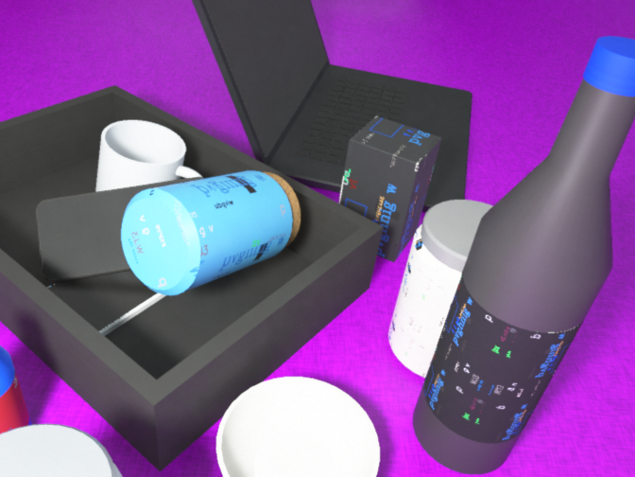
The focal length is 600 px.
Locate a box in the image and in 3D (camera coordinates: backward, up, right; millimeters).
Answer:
(389, 179), at (-565, 56, 68)

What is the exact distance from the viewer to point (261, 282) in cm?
56.5

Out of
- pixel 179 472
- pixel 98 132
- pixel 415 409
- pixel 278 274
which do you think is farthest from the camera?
pixel 98 132

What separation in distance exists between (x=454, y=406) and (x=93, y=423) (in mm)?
258

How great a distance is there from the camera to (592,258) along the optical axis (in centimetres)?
32.0

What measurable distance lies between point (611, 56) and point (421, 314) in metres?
0.242

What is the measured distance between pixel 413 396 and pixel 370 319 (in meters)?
0.087

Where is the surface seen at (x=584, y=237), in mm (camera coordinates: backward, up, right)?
(-315, 1, 139)

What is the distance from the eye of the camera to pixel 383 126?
593 millimetres

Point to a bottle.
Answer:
[532, 273]

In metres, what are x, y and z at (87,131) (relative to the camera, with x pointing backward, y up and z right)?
(-0.679, 0.123, -0.265)

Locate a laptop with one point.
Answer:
(322, 97)

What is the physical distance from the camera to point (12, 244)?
1.859 feet

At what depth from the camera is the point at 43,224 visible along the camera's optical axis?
1.725ft

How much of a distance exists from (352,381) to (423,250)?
126mm

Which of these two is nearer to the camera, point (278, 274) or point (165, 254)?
point (165, 254)

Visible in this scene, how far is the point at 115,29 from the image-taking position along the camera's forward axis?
3.389 feet

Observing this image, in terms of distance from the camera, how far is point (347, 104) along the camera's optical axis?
2.844ft

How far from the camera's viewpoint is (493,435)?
405 mm

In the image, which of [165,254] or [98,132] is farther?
[98,132]
